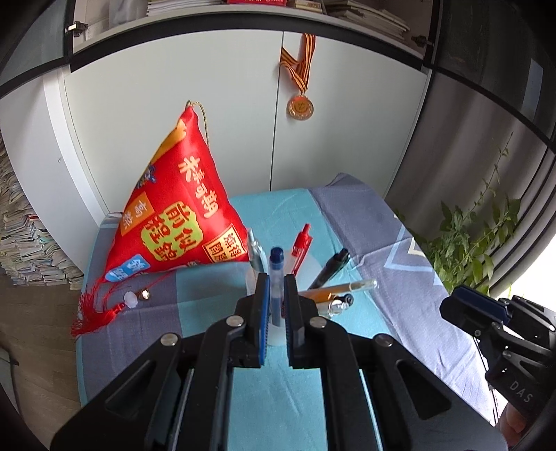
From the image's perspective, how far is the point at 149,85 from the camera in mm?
316

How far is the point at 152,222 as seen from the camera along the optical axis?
185mm

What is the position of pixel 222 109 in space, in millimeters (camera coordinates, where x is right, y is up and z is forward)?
(-129, 267, 424)

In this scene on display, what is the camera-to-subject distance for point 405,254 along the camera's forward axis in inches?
12.53

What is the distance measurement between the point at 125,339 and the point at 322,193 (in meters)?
0.410

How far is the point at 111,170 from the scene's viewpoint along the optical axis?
416 millimetres

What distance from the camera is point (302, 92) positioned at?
421 millimetres

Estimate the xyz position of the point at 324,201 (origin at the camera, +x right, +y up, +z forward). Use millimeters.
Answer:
(84, 46, 390)

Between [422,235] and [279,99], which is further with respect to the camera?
[422,235]

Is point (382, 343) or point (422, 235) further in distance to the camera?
point (422, 235)

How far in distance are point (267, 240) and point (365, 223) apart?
0.179 metres

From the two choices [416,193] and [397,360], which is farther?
[416,193]

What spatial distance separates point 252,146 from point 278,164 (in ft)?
0.333

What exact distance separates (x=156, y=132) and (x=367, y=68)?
56.3 cm

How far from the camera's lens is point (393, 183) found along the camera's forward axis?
84.7 cm

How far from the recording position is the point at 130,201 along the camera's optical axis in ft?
0.617

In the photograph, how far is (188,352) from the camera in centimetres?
6.4

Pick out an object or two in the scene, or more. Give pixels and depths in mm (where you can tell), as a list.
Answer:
- hanging medal [301, 106]: 458 mm
- blue cap [277, 255]
- red triangular fabric ornament [174, 215]: 193 mm
- tassel [94, 314]
